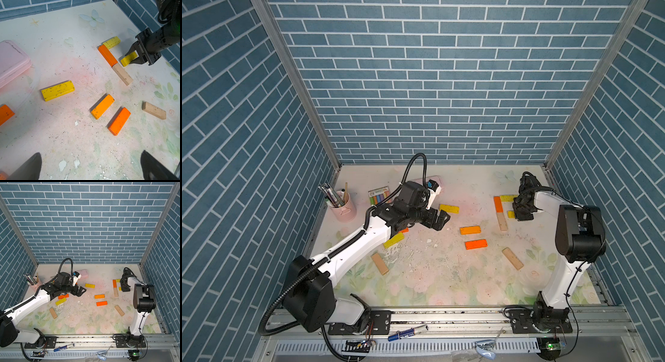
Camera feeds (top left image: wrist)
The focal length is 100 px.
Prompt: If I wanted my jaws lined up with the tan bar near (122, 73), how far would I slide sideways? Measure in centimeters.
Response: 11.5 centimeters to the right

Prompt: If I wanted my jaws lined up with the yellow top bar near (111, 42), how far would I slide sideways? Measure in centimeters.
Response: 8.4 centimeters to the right

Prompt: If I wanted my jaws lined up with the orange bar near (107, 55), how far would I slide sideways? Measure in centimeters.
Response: 6.3 centimeters to the right

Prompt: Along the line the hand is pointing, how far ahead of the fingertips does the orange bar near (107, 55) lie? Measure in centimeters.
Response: ~34.0 centimeters

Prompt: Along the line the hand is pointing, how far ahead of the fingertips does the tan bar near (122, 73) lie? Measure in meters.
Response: ~0.302 meters

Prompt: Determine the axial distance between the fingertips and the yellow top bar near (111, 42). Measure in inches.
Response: ~15.6 inches

